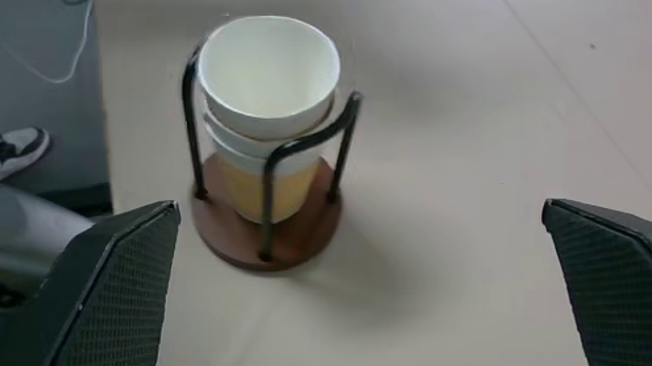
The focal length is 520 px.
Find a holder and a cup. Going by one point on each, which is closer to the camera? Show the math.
Holder: pixel (270, 245), depth: about 32.2 cm
Cup: pixel (268, 77), depth: about 26.2 cm
Compare the depths: 26.2 < 32.2
Closer: cup
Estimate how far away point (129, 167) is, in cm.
37.1
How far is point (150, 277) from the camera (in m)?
0.088
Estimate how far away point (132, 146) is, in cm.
38.2
